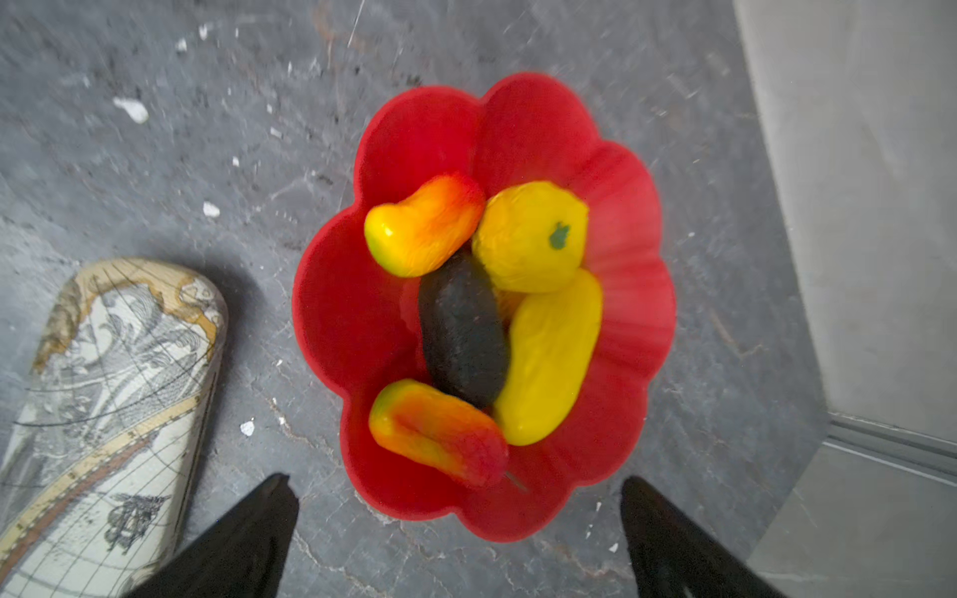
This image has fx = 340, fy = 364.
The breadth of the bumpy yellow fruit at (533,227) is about 0.061 meters.
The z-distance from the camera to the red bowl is 0.200 meters.
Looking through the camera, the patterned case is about 0.138 meters away.
